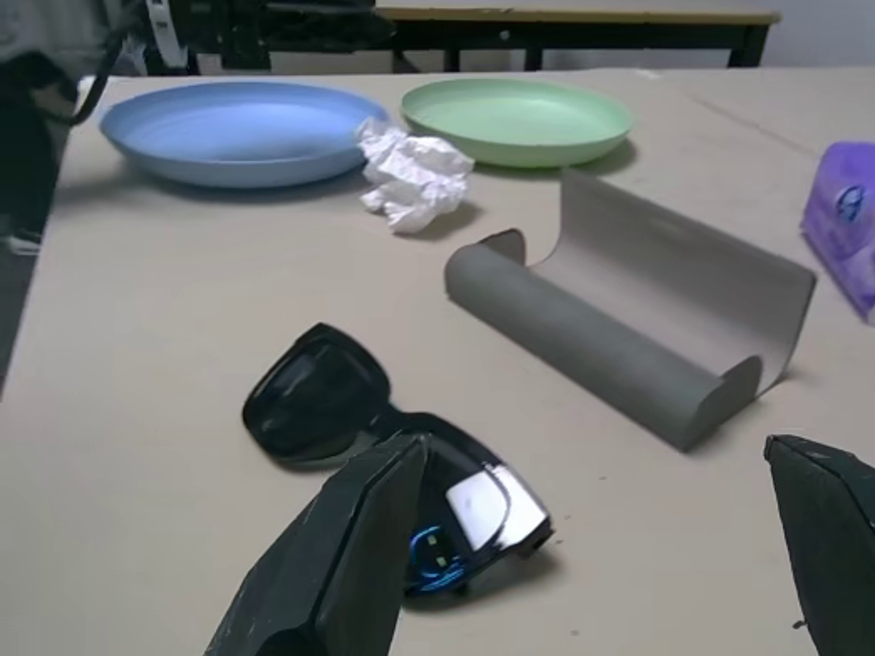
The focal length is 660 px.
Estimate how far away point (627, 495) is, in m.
0.237
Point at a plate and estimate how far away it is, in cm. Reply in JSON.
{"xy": [508, 121], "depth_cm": 56.9}
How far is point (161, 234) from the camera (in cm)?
36.0
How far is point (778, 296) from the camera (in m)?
0.292
